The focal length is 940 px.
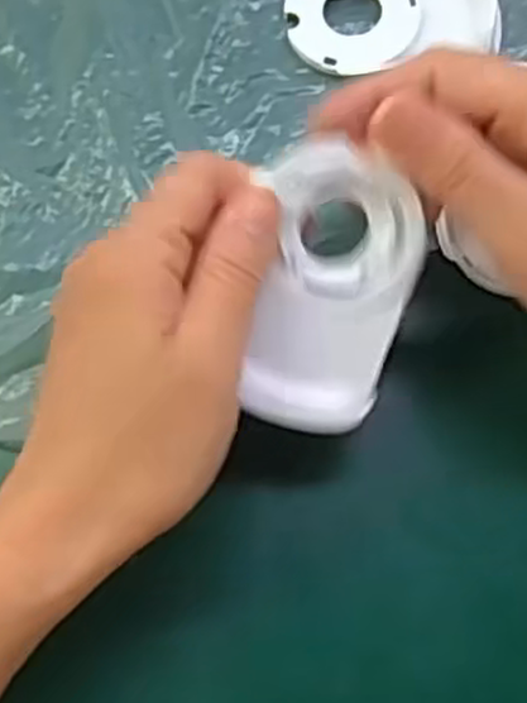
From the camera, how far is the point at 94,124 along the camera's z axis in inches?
14.00

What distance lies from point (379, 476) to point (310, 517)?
0.028m

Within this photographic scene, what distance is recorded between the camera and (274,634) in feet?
1.023

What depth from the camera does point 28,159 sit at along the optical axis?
13.90 inches

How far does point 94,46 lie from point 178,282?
0.154 m

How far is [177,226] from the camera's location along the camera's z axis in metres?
0.263

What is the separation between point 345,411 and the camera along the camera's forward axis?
0.293 m

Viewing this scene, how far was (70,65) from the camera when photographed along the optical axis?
366 millimetres

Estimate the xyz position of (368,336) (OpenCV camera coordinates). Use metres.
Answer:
(0.031, -0.005, 0.290)

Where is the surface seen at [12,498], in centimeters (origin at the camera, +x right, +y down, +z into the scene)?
(-6.9, 4.0, 25.7)

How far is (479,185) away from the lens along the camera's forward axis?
264 millimetres

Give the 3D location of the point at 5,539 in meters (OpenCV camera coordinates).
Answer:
(-0.069, 0.050, 0.252)

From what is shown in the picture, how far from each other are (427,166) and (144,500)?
12.0 cm

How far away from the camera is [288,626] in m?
0.312

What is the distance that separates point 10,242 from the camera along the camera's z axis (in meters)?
0.343
